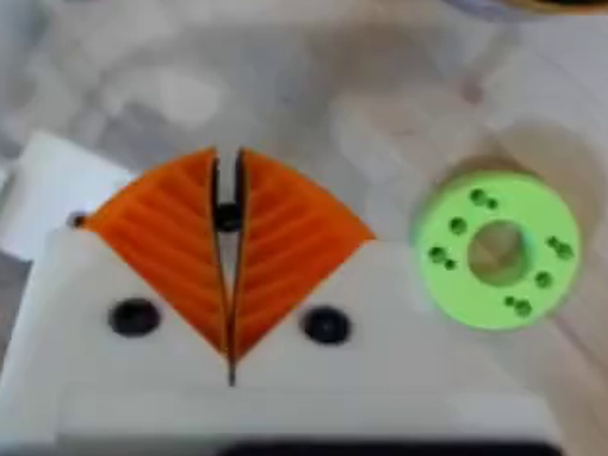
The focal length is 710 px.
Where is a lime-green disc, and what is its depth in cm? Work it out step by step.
Pixel: (495, 248)
Endpoints: (497, 172), (497, 329)
Size in pixels = 329 − 172 = 157 px
Physical size ≈ 8.8 cm
Depth = focal length × physical size ÷ size in pixels = 710 × 8.8 ÷ 157 = 39.8 cm
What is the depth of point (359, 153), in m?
0.40
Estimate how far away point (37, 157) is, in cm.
22.5
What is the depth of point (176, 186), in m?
0.16
